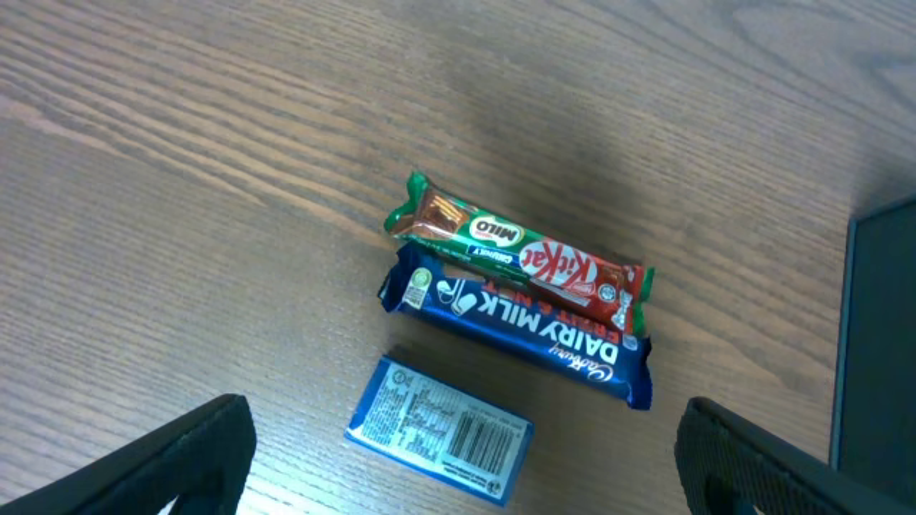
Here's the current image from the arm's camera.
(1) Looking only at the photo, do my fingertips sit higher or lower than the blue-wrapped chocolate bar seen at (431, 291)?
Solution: lower
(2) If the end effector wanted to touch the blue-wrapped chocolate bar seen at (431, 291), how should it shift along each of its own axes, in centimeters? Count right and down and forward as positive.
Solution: [-1.4, 4.2, 12.5]
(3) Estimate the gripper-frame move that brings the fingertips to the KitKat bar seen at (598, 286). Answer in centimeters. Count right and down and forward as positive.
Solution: [6.9, 4.4, 13.3]
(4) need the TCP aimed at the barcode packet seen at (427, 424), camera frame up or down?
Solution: down
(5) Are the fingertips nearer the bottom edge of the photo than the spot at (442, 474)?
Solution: no
